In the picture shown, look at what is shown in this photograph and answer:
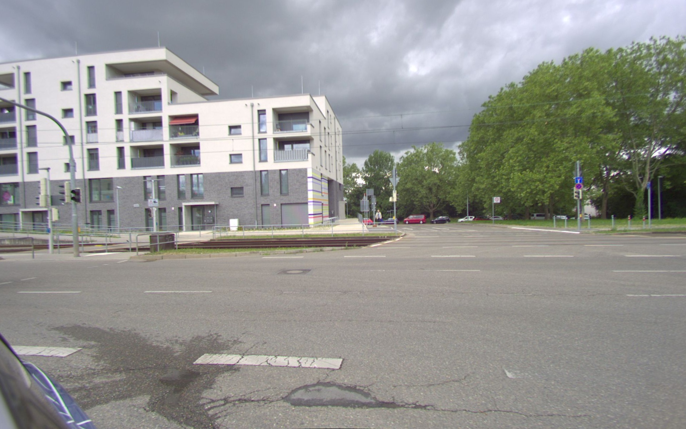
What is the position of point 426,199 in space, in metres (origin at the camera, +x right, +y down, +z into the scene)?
(18.54, -2.81, 74.67)

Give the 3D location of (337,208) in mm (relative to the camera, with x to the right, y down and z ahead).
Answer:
(-111, -713, 54600)

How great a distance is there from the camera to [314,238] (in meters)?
22.8

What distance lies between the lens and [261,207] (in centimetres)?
3643

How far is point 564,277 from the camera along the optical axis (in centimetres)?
733

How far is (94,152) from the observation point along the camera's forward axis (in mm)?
38619

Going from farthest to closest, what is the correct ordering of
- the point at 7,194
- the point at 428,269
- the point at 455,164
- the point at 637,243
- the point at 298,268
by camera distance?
the point at 455,164 > the point at 7,194 > the point at 637,243 > the point at 298,268 > the point at 428,269

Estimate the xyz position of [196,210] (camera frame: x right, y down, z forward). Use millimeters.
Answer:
(-15363, -313, 38797)

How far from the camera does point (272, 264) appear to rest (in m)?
10.8

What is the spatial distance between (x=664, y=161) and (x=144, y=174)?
203ft

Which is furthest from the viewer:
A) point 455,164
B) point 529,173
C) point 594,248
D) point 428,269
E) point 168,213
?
point 455,164

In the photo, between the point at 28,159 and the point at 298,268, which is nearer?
the point at 298,268

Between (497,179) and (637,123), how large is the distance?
63.5ft

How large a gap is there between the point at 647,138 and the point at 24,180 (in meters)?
73.5

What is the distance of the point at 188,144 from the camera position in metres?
38.9

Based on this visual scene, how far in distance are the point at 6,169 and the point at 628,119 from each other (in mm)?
67580

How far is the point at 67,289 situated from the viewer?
750cm

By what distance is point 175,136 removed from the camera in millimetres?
38058

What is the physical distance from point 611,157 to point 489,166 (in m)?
13.2

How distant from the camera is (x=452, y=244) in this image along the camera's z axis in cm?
1647

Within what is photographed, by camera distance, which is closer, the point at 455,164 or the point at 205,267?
the point at 205,267

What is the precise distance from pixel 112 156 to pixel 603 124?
52311mm

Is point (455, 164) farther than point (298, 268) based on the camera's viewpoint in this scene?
Yes
